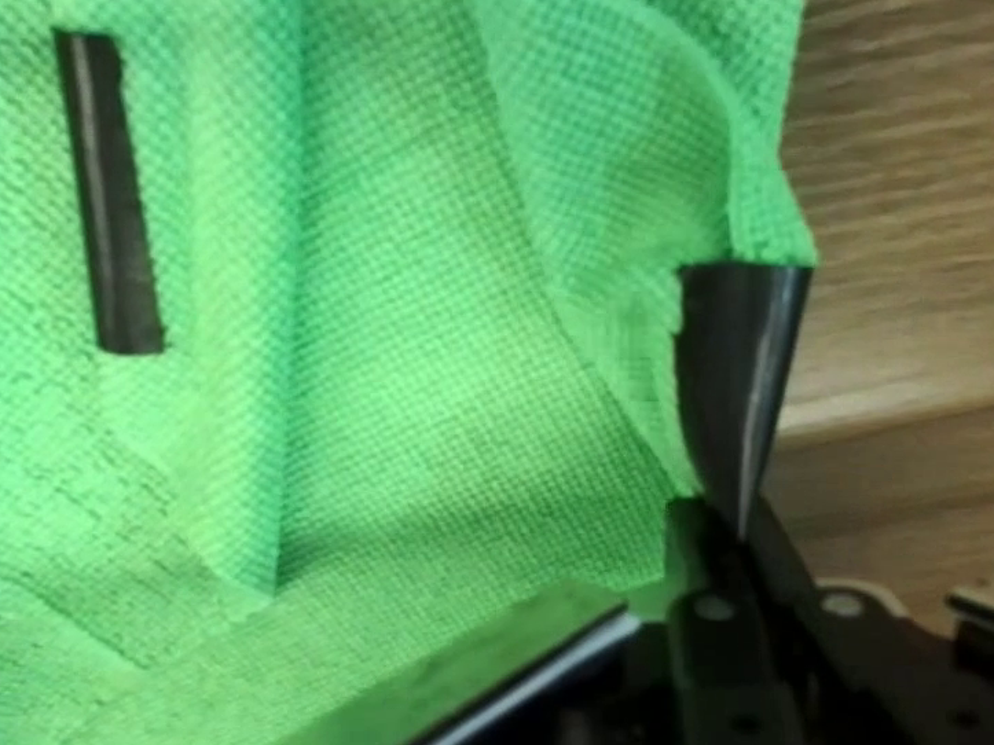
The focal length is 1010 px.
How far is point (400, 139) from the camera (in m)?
0.148
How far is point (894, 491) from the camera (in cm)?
20.6
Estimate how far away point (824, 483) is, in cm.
20.4
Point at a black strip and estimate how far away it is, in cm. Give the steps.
Position in the image: (733, 360)
Edges: (702, 493), (748, 262)
Apparent span = sqrt((748 - 702)^2 + (493 - 262)^2) = 236 px
Real span ≈ 3.4 cm
Depth = focal length * real span / apparent span = 1010 * 3.4 / 236 = 14.6 cm
